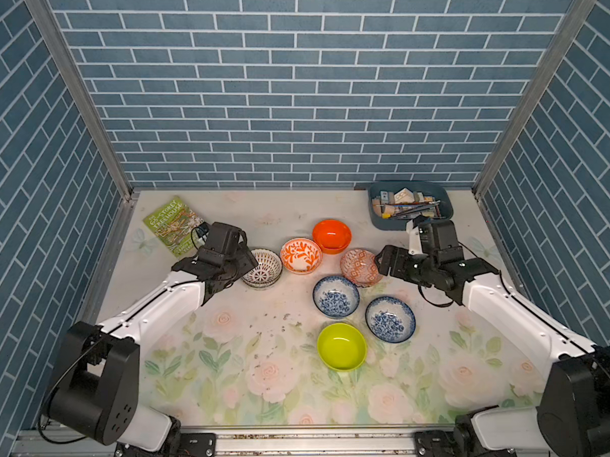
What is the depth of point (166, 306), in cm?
54.2
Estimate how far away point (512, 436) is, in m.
0.564
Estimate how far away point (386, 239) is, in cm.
110.4
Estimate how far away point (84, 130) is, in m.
1.032
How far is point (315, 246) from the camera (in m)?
1.026
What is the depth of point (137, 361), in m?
0.458
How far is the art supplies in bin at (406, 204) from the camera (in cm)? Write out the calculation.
Edges: (372, 204), (440, 204)
True span ~ 21.8 cm
Span in the image = 440 - 372 = 68 px
Focal length ~ 370 px
Distance = focal length * true span / span in the image = 370 * 21.8 / 68 = 118.6 cm
